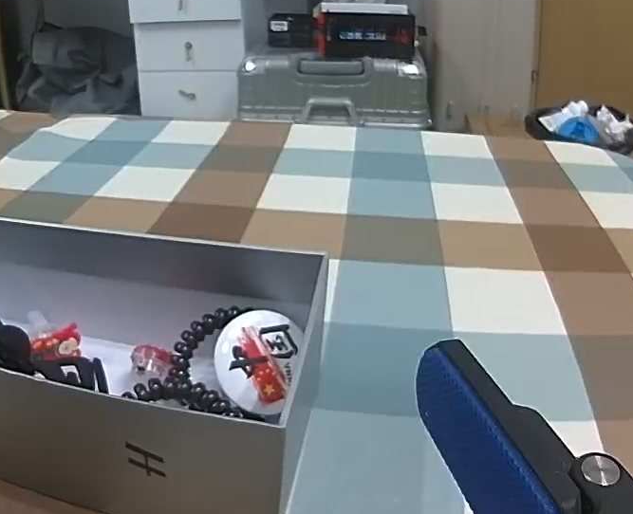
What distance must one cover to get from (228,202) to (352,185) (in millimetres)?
99

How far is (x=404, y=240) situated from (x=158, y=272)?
18.1 centimetres

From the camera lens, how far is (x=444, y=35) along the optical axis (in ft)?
4.802

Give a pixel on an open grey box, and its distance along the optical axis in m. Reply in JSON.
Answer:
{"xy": [158, 453], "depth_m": 0.164}

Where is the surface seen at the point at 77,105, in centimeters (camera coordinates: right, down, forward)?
(-78.0, -49.4, 176.1)

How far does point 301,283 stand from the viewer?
24.0 centimetres

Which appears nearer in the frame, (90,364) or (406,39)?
(90,364)

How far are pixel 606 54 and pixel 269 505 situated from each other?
2.221 m

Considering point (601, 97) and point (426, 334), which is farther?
point (601, 97)

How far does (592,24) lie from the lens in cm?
186.7

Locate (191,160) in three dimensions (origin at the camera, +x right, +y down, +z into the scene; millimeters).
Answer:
(-107, -83, 492)

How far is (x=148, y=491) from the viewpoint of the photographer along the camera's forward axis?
0.573ft

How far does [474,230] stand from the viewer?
1.275 ft

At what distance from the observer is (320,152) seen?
511mm

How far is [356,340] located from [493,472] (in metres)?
0.201

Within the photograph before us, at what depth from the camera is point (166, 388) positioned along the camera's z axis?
0.209m

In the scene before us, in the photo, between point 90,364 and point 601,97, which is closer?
point 90,364

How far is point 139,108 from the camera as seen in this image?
1762 millimetres
